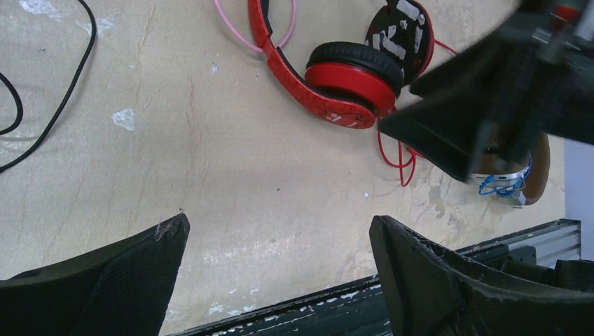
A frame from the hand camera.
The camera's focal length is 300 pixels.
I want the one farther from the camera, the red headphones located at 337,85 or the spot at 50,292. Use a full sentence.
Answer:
Comparing the red headphones located at 337,85 with the spot at 50,292, the object at greater depth is the red headphones located at 337,85.
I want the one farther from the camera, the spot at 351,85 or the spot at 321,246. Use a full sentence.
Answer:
Comparing the spot at 351,85 with the spot at 321,246, the object at greater depth is the spot at 321,246.
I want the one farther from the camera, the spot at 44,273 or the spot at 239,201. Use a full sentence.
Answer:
Comparing the spot at 44,273 with the spot at 239,201, the object at greater depth is the spot at 239,201.
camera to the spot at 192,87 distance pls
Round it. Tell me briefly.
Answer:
The spot at 192,87 sits 26cm from the camera.
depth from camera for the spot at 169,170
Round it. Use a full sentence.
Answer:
The camera sees the spot at 169,170 at a depth of 25cm.
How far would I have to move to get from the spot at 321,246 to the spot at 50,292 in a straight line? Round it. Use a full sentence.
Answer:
A string stretched from the spot at 321,246 to the spot at 50,292 would measure 27cm.
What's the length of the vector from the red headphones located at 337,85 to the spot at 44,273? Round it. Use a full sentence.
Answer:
The direct distance between the red headphones located at 337,85 and the spot at 44,273 works out to 22cm.
